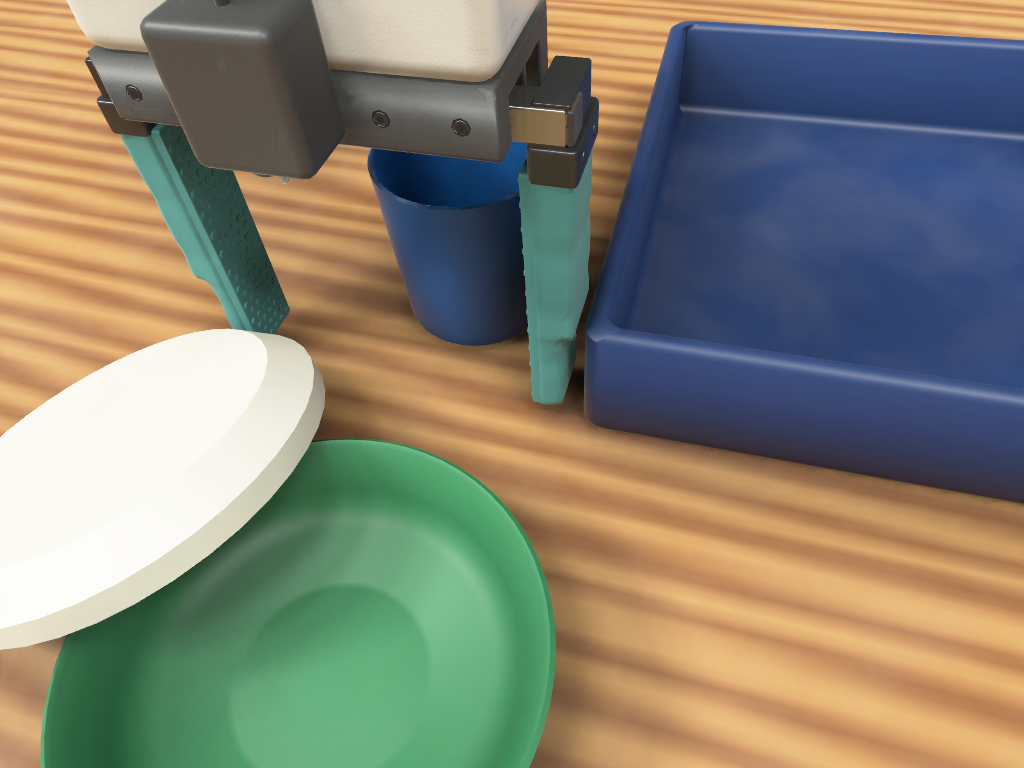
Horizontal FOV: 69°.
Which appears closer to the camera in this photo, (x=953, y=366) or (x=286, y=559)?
(x=286, y=559)

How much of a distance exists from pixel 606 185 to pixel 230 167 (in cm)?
22.4

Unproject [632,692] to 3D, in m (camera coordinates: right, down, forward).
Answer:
(0.035, 0.088, 0.212)

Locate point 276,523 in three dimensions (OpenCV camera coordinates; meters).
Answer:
(-0.076, 0.045, 0.237)

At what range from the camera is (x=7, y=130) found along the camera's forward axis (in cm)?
43.3

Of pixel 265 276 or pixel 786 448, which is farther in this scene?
pixel 265 276

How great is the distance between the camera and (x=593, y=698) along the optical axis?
0.212 m

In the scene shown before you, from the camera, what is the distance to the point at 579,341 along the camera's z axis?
0.982 ft

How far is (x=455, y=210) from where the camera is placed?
0.242 metres

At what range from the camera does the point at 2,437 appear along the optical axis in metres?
0.255

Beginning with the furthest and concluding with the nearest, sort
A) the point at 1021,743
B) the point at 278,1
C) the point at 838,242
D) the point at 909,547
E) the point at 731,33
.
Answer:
the point at 731,33
the point at 838,242
the point at 909,547
the point at 1021,743
the point at 278,1

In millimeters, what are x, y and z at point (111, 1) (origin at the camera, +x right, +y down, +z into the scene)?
(-95, -91, 175)

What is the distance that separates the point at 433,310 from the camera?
0.947 ft

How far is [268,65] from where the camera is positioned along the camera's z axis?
15.2 cm

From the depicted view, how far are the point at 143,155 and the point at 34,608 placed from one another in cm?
13.4

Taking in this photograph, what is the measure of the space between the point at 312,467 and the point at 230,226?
9.4 centimetres

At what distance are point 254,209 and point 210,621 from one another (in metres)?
0.220

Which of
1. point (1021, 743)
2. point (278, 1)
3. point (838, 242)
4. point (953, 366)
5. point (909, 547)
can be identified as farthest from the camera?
point (838, 242)

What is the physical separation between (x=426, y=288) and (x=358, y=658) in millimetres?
133

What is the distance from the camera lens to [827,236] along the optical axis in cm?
32.1

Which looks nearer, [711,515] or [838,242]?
[711,515]

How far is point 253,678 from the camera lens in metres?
0.214

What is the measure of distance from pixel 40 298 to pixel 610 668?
29.8 centimetres
